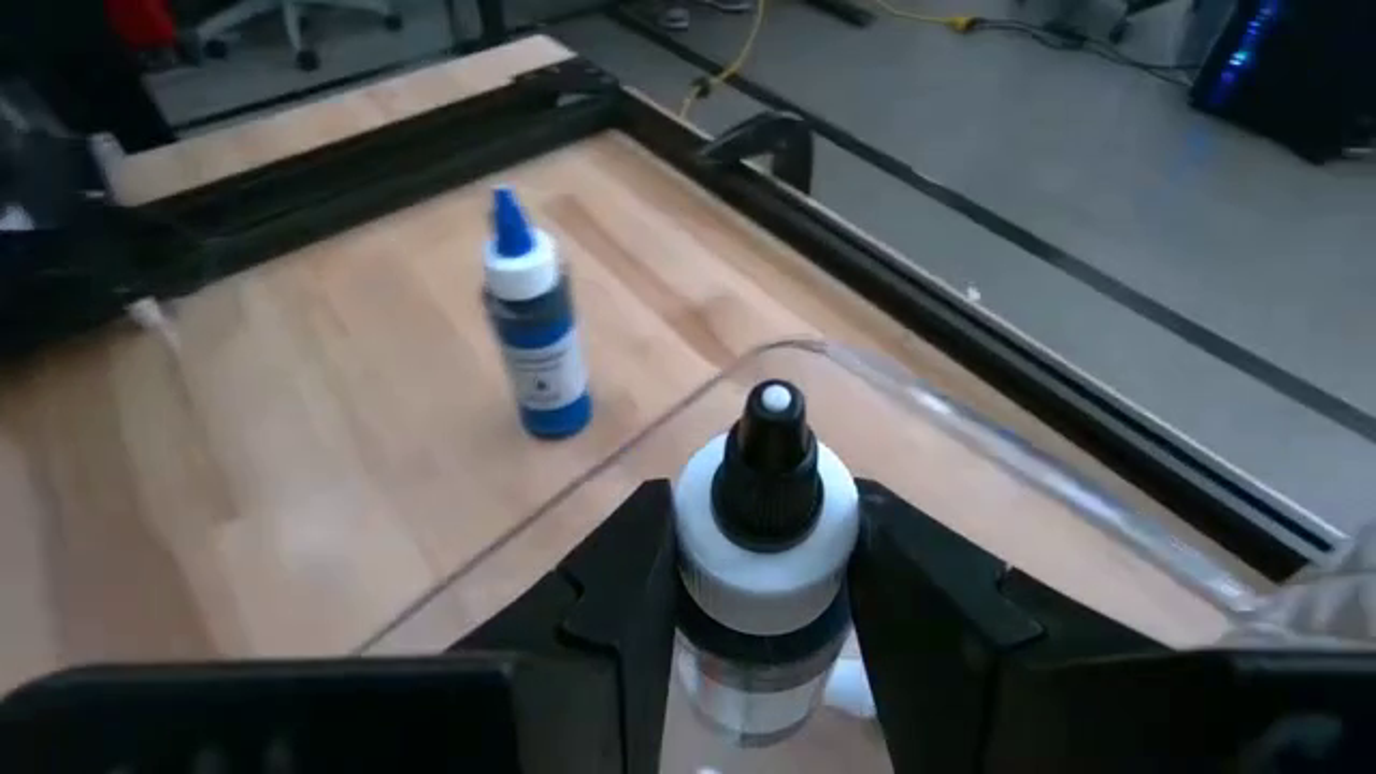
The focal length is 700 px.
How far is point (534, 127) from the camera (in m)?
0.48
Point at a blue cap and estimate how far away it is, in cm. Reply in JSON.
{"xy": [508, 218], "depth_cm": 24.7}
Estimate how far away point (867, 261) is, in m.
0.38
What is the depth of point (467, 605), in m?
0.26
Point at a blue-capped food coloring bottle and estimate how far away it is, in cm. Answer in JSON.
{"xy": [527, 299], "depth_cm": 25.9}
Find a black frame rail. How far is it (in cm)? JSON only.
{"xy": [274, 207], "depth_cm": 42.7}
